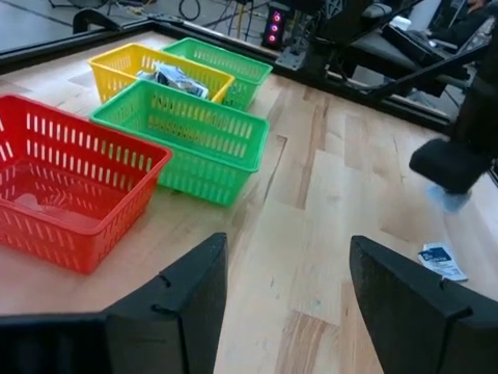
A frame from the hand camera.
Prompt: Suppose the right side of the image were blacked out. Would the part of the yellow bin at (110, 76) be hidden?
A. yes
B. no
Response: B

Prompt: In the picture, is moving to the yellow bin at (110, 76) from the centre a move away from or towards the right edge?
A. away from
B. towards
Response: A

